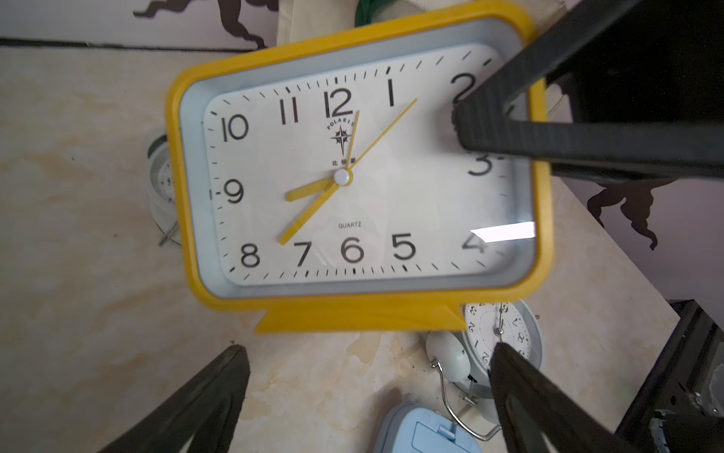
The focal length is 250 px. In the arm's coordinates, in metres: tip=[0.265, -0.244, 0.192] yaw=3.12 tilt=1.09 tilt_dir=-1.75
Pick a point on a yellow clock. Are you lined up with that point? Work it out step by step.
Yellow clock: at (350, 225)
Spot straight below the gripper: (309, 385)
Offset right in the image ≈ -0.009 m (as if seen from straight overhead; perspective puts the point's pixel right of the landing spot)
Offset up in the image ≈ 0.052 m
Image right, in the arm's axes = (cos(yaw), sin(yaw)) = (cos(3.12), sin(3.12)) = (-1.000, 0.022)
Image up, in the arm's axes = (-sin(yaw), cos(yaw)) = (-0.022, -1.000)
Move = offset right · image right + offset up · image up = -0.009 · (-1.000, 0.022) + 0.052 · (-0.022, -1.000) = (0.008, -0.052) m
New position = tip + move = (0.265, -0.244) + (0.008, -0.052) = (0.273, -0.296) m
Length of the move = √(0.008² + (-0.052)²) = 0.053 m
Lined up (within 0.02 m)? 0.053 ≥ 0.02, so no
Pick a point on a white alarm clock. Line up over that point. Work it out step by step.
White alarm clock: at (458, 351)
Spot straight below the gripper: (309, 385)
Offset right in the image ≈ 0.134 m
Offset up in the image ≈ 0.027 m
Image right, in the arm's axes = (cos(yaw), sin(yaw)) = (cos(3.12), sin(3.12)) = (-1.000, 0.022)
Image up, in the arm's axes = (-sin(yaw), cos(yaw)) = (-0.022, -1.000)
Move = offset right · image right + offset up · image up = 0.134 · (-1.000, 0.022) + 0.027 · (-0.022, -1.000) = (-0.135, -0.024) m
New position = tip + move = (0.265, -0.244) + (-0.135, -0.024) = (0.130, -0.268) m
Length of the move = √((-0.135)² + (-0.024)²) = 0.137 m
Lined up already (within 0.02 m)? 0.137 ≥ 0.02, so no
